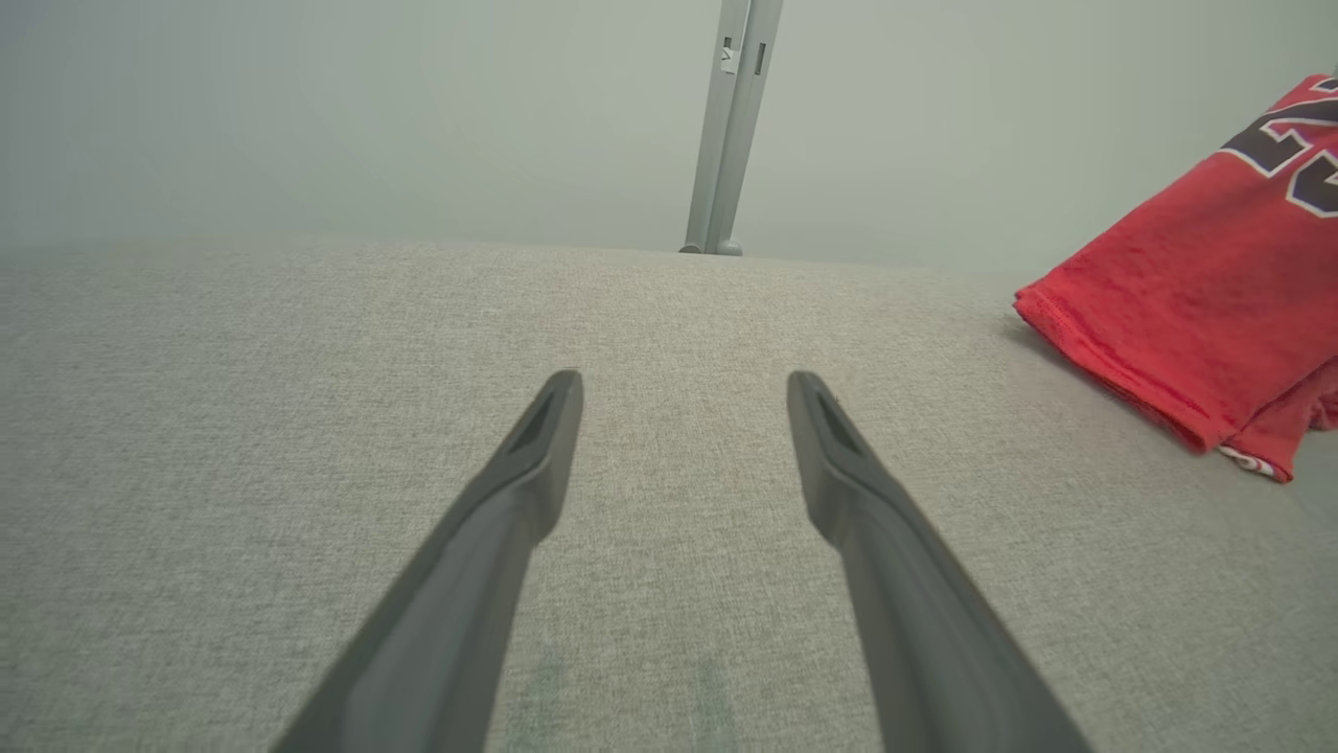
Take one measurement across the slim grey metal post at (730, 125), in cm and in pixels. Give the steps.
Physical span ~ 6.9 cm
Edge pixels: (704, 121), (754, 129)
Span in the image = sqrt((754 - 704)**2 + (129 - 121)**2) = 51 px
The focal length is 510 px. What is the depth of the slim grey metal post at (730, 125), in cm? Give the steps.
Depth = focal length * physical span / span in the image = 510 * 6.9 / 51 = 69.0 cm
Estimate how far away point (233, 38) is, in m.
0.500
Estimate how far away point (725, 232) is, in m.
0.753
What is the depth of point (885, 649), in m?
0.063
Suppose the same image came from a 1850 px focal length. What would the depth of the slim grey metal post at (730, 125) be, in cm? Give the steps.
Depth = focal length * physical span / span in the image = 1850 * 6.9 / 51 = 250.3 cm
